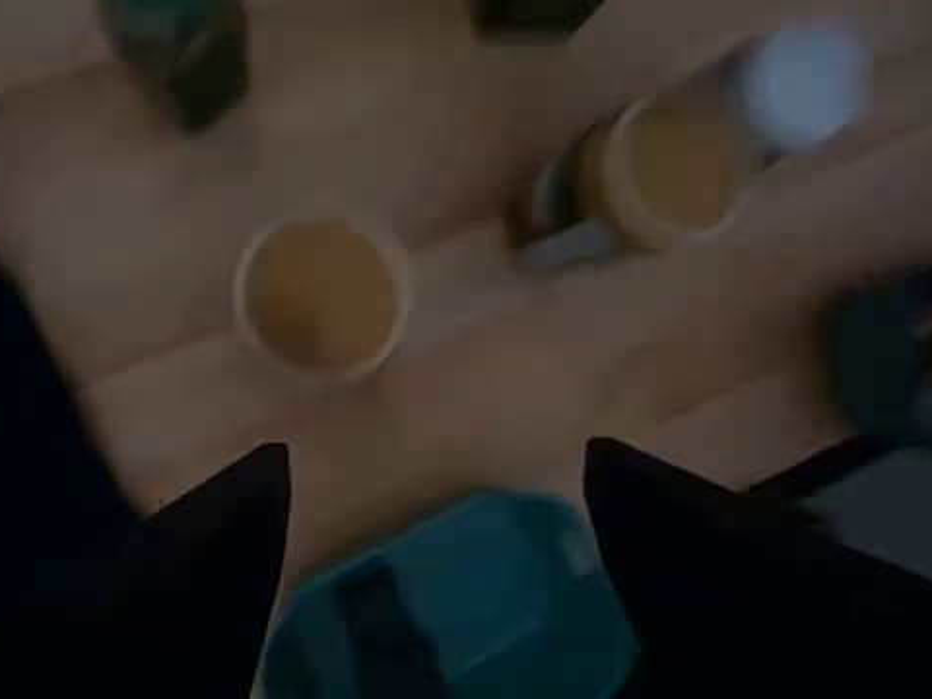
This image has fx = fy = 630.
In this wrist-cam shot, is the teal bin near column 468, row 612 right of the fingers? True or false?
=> True
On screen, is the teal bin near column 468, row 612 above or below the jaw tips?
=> Below
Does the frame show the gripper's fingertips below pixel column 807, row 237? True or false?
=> True
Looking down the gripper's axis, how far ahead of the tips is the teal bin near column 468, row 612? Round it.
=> 17 centimeters
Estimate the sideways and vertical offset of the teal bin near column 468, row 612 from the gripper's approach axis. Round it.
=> 4 centimeters to the right; 18 centimeters down
